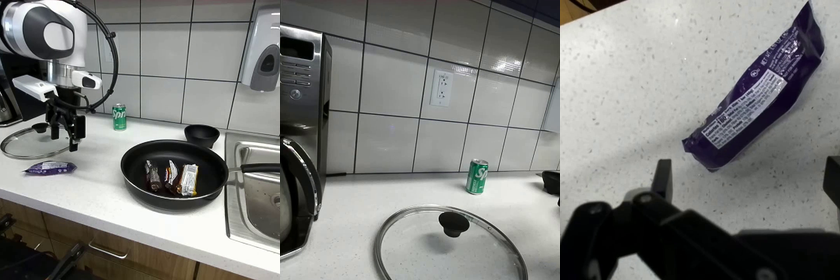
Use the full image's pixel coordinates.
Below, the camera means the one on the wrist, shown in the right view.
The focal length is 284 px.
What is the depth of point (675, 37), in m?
0.23
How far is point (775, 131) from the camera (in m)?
0.24
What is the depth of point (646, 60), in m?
0.23
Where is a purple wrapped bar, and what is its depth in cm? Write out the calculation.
Position in the image: (756, 95)
Endpoints: (700, 163), (820, 30)
Size in pixels = √((820 − 700)² + (163 − 30)²) = 179 px
Actual size ≈ 14.0 cm
Depth = focal length × actual size ÷ size in pixels = 284 × 14.0 ÷ 179 = 22.2 cm
